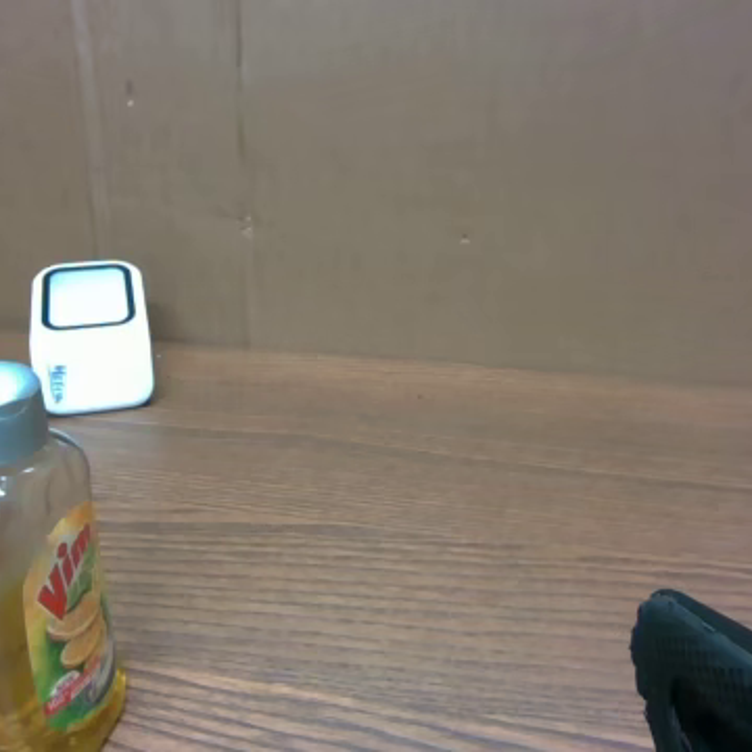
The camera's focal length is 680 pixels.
### Teleop check — nudging the hand 60 millimetres forward, would it still be short of the yellow bottle?
Yes.

### Gripper needs to go left or right to reach the yellow bottle?
Left.

